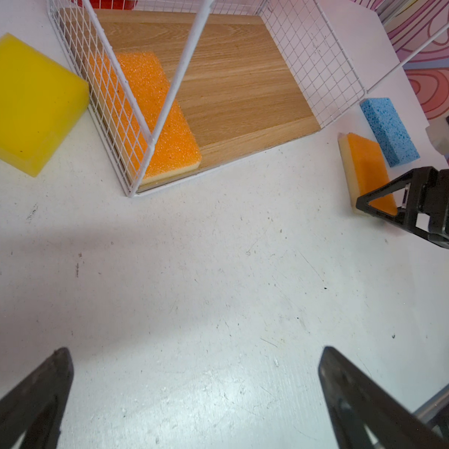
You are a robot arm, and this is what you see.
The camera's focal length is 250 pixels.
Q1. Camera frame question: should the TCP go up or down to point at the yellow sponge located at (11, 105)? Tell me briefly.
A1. Go up.

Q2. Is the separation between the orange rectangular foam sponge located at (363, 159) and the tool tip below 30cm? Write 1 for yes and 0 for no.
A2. 0

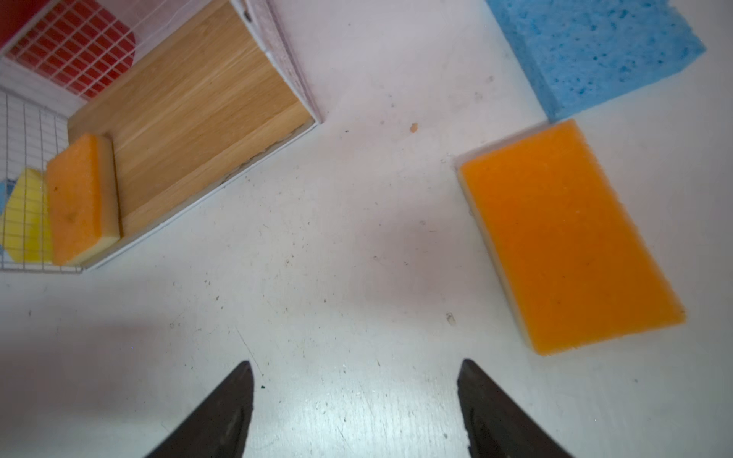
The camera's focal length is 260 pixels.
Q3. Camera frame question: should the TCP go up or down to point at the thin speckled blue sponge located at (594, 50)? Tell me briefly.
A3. Go up.

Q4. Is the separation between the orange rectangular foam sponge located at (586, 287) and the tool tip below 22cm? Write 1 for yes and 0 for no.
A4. 1

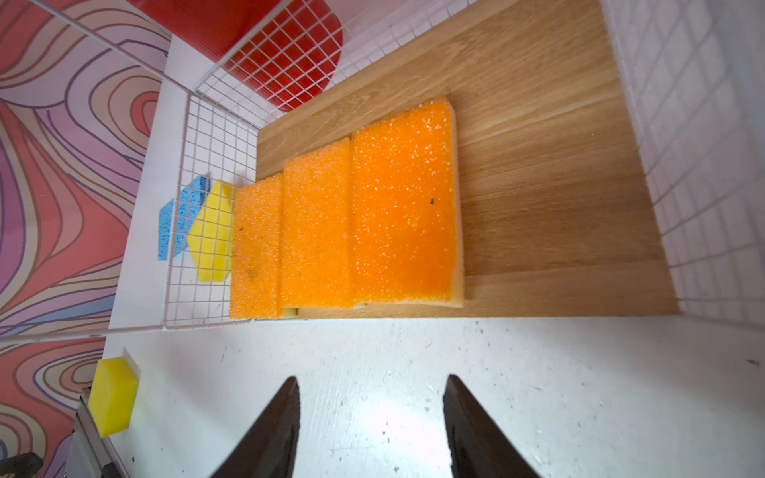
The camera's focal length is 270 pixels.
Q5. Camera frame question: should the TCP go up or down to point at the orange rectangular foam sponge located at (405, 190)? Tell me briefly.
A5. Go up.

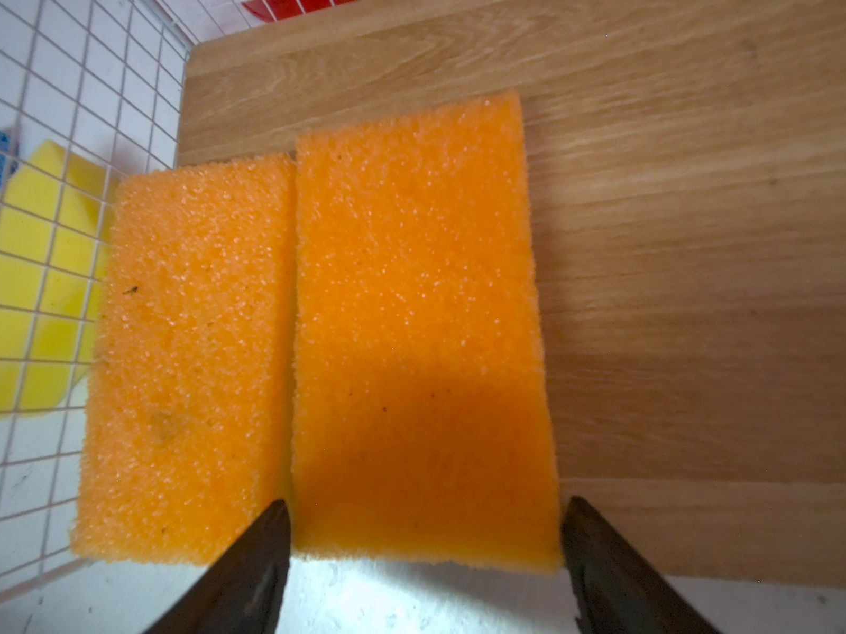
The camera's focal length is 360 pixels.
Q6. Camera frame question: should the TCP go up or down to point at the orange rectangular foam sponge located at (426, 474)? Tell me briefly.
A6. Go up.

